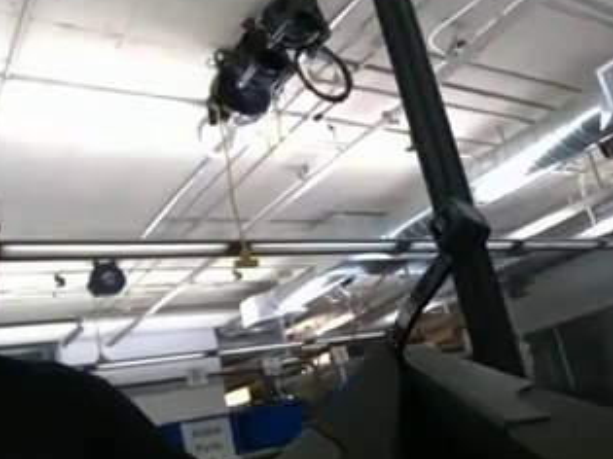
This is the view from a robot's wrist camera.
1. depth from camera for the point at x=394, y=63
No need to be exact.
0.7m
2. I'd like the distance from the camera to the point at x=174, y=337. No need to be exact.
5.2m
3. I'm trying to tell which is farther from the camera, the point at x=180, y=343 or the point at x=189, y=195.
the point at x=180, y=343
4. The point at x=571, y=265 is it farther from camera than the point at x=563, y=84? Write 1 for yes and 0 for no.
1
